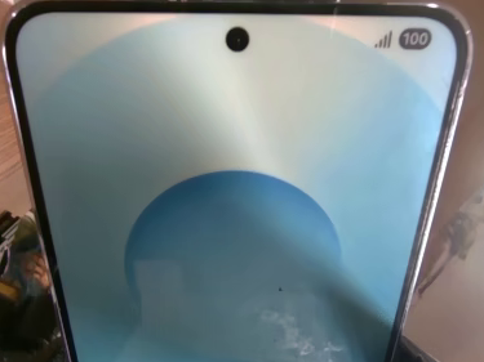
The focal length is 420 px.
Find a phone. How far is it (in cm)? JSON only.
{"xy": [236, 124], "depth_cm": 6.7}
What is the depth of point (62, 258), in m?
0.077
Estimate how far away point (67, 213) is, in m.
0.073
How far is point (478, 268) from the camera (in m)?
2.382
